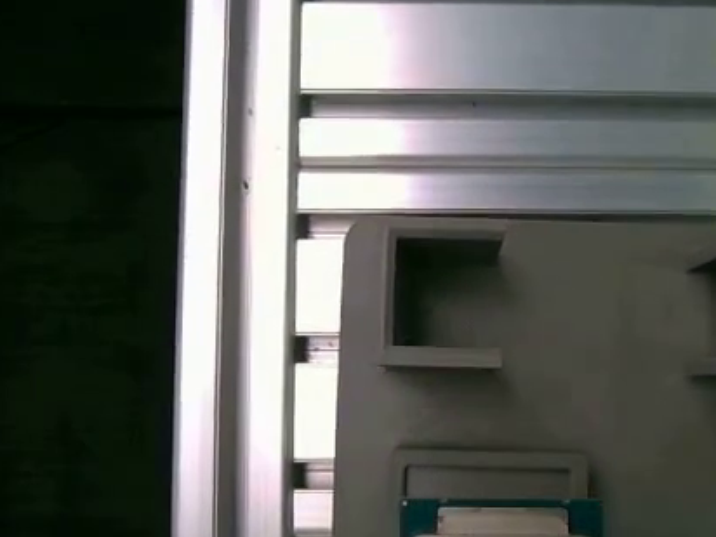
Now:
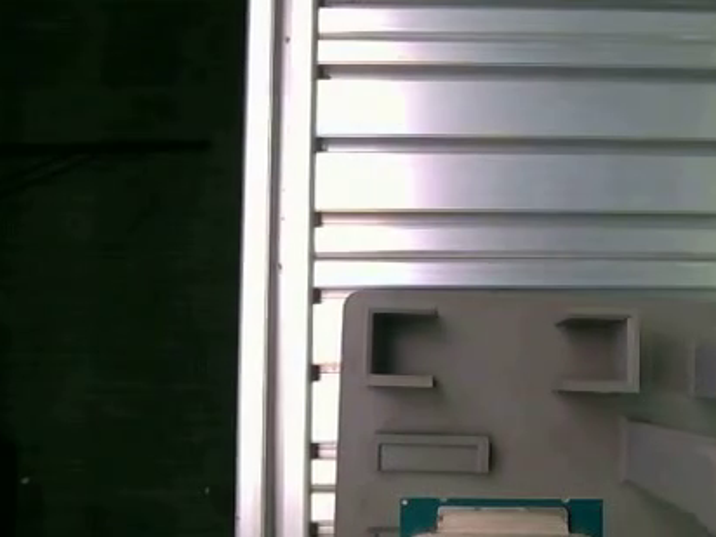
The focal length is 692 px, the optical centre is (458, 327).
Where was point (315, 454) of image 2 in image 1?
[299, 479]
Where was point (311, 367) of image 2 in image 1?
[294, 340]
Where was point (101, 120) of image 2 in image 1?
[73, 86]
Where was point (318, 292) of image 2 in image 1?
[305, 221]
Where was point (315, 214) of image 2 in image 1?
[300, 98]
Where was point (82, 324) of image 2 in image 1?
[53, 314]
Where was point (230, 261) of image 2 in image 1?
hidden
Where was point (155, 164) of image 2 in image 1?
[134, 134]
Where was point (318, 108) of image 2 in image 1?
out of view
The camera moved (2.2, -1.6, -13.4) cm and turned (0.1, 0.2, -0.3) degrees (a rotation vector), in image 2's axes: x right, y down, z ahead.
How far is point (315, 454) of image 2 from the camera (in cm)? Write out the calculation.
Match in image 1: (299, 479)
Lens distortion: small
Without the rotation = (299, 479) rotated by (-0.1, -0.2, 0.3) degrees = (296, 480)
Shift in y = 480 - 454 = 26 px
Pixels from centre = 480 - 327 = 153 px
Depth = (focal length * move down - pixels from centre * move ahead) / shift = (692 * (-1.6) - 153 * (-13.4)) / 26 = (-1107.2 - (-2050.2)) / 26 = 943 / 26 = 36.3 cm
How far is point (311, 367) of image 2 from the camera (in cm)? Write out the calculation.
Match in image 1: (294, 340)
Lens distortion: small
Without the rotation = (294, 340) rotated by (-0.1, -0.2, 0.3) degrees = (291, 340)
Shift in y = 340 - 367 = -27 px
Pixels from centre = 340 - 327 = 13 px
Depth = (focal length * move down - pixels from centre * move ahead) / shift = (692 * (-1.6) - 13 * (-13.4)) / (-27) = (-1107.2 - (-174.2)) / (-27) = -933 / (-27) = 34.6 cm
